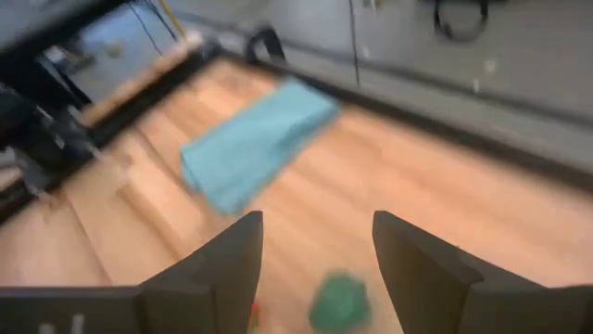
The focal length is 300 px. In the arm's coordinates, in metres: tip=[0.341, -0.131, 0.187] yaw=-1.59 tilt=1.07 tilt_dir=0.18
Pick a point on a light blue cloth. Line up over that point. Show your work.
Light blue cloth: pixel (233, 160)
Where the gripper would land: (383, 329)
Gap right in the picture ~ -0.167 m
Gap up in the picture ~ 0.220 m
Picture right, in the arm's axes = (cos(yaw), sin(yaw)) = (cos(-1.59), sin(-1.59)) = (-0.019, -1.000)
Picture up, in the arm's axes = (-sin(yaw), cos(yaw)) = (1.000, -0.019)
Move = gap right * picture right + gap up * picture up = -0.167 * (-0.019, -1.000) + 0.220 * (1.000, -0.019) = (0.223, 0.163) m
Target = tip + move = (0.341, -0.131) + (0.223, 0.163) = (0.564, 0.032) m
Length of the move = sqrt(0.223**2 + 0.163**2) = 0.276 m
Already lined up (within 0.02 m)? 0.276 >= 0.02, so no
